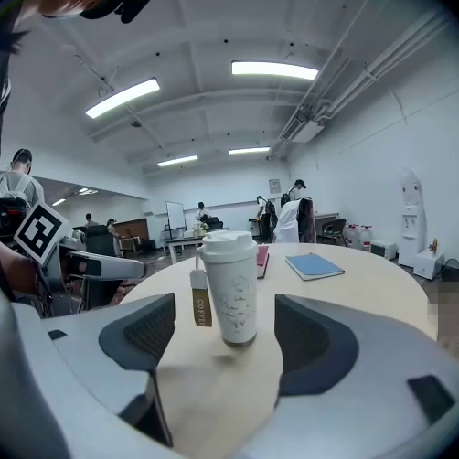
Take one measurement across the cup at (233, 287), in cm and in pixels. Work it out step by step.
Actual span: about 6.8 cm
Endpoints: (209, 287), (256, 288)
Apparent span = sqrt((256 - 209)^2 + (288 - 287)^2) = 47 px
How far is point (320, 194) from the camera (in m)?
3.380
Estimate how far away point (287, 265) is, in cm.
52.6
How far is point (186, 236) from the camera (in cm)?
197.5
